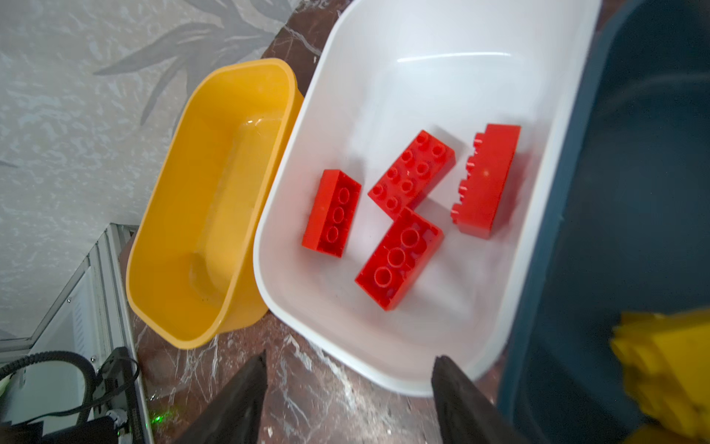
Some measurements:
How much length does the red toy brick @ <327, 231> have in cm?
Roughly 6.3 cm
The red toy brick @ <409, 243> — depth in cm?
Roughly 17.7 cm
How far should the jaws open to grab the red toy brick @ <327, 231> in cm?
Roughly 3.4 cm
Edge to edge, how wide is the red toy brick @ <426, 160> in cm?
Roughly 3.5 cm
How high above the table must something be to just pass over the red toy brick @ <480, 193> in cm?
Roughly 3.7 cm
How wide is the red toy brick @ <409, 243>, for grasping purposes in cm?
Roughly 3.4 cm
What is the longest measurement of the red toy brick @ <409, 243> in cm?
Roughly 6.3 cm
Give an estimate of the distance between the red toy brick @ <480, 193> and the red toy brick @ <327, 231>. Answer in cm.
Roughly 11.1 cm
